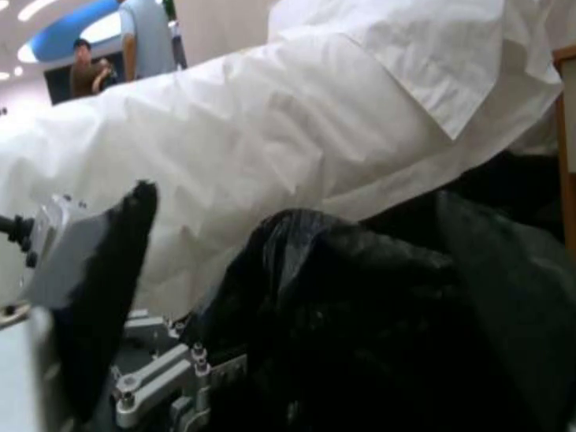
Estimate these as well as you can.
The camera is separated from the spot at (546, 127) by 28.5 inches.
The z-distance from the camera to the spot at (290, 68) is 21.6 inches.
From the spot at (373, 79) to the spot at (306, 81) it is 4.0 inches.
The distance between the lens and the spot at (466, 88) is 21.8 inches.
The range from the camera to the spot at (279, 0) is 79.9 inches.
